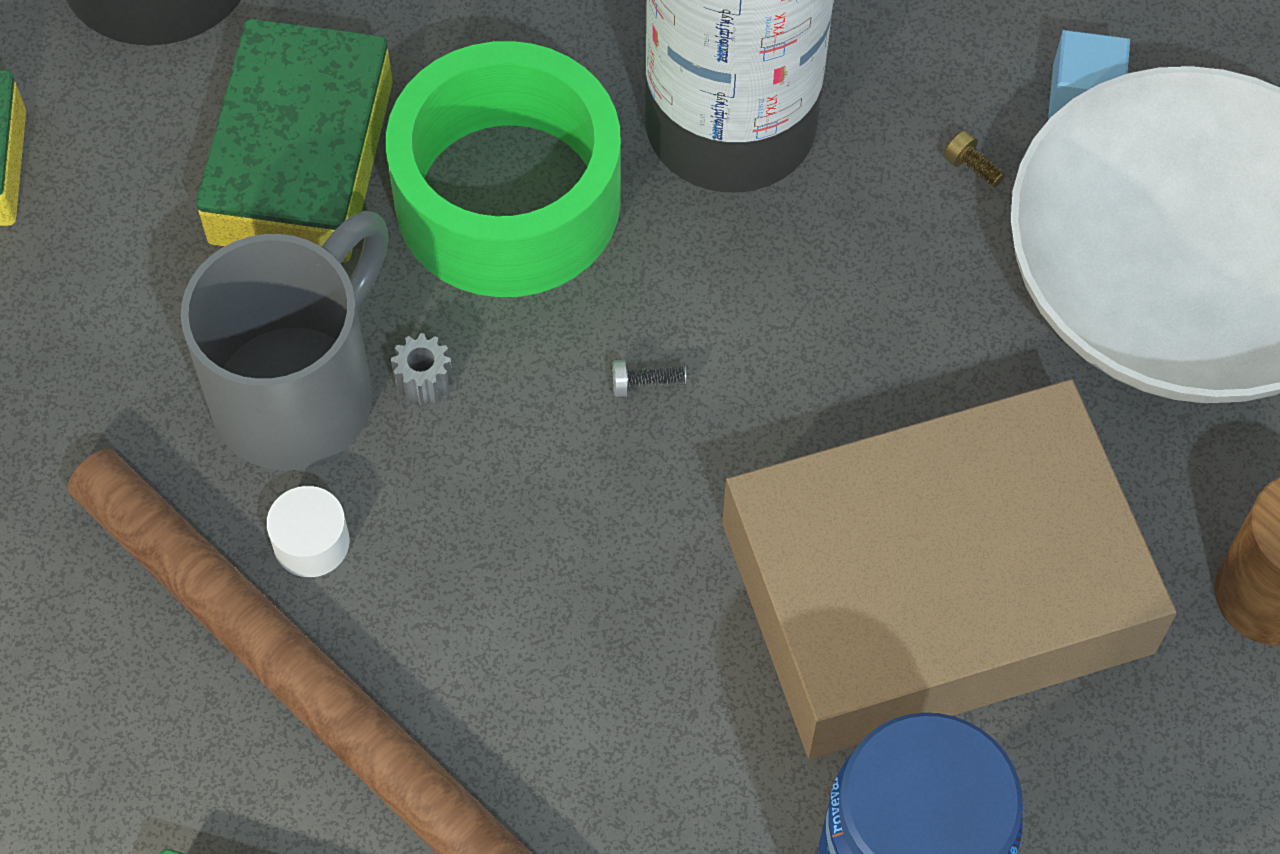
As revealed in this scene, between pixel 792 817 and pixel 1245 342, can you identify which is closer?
pixel 792 817

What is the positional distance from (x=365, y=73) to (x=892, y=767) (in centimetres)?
41.7

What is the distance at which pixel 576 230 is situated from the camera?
1020 millimetres

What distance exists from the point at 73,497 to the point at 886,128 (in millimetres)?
384

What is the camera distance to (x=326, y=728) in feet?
3.080

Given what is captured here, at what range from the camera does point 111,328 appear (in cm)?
104.0

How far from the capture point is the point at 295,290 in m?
1.007

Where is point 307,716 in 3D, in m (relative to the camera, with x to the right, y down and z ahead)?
(-0.127, 0.111, 0.943)

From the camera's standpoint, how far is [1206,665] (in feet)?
3.200

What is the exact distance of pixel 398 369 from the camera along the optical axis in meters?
1.010

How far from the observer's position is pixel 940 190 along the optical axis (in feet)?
3.519

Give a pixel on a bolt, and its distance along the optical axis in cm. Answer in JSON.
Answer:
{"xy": [644, 376], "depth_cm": 102.0}

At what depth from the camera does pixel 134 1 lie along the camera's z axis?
107.5cm

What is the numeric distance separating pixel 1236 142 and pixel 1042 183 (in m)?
0.090

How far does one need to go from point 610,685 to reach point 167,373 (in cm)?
23.1

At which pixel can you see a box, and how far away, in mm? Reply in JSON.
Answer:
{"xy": [944, 566], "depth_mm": 945}

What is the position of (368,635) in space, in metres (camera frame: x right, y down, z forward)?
(-0.108, 0.083, 0.979)

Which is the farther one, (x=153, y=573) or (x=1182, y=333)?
(x=1182, y=333)
